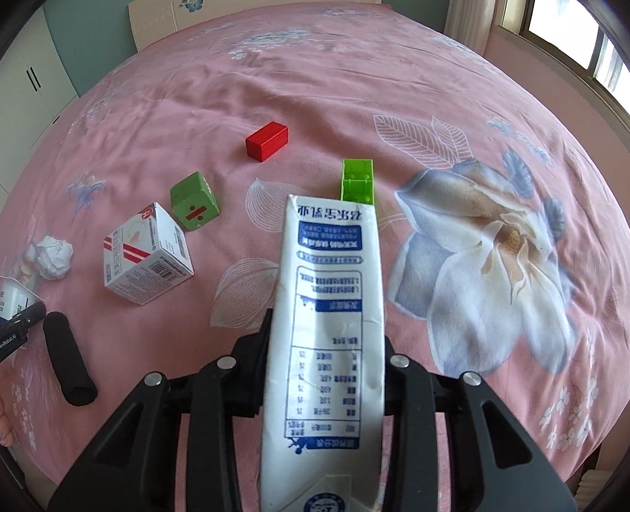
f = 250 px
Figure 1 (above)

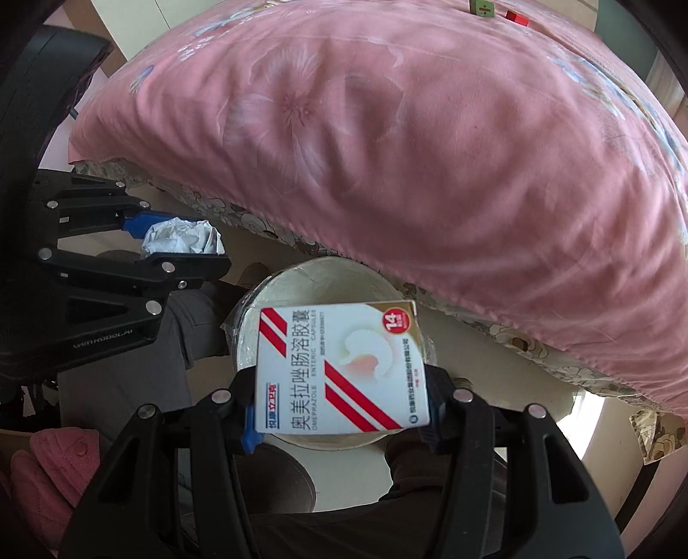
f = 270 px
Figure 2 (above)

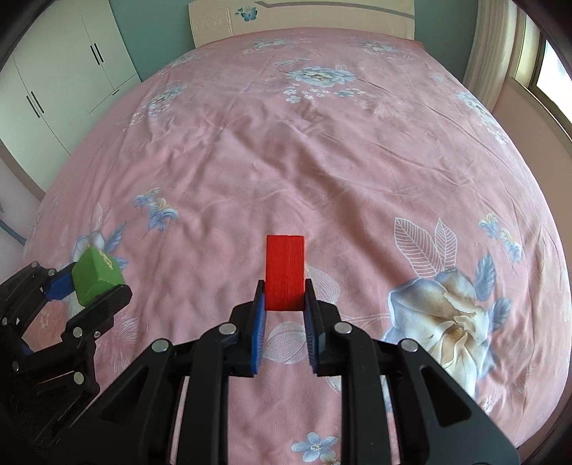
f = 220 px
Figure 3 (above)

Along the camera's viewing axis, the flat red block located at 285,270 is 11.1 centimeters out.
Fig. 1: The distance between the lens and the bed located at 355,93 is 25.7 centimeters.
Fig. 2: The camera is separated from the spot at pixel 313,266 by 35.5 centimeters.
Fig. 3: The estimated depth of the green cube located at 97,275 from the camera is 9.3 centimeters.
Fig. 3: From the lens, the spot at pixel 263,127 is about 41.5 centimeters away.
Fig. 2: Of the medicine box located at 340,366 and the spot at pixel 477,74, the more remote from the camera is the spot at pixel 477,74.
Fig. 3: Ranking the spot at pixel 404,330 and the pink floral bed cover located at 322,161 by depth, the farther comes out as the pink floral bed cover located at 322,161.
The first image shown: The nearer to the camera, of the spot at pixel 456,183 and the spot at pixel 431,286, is the spot at pixel 431,286.
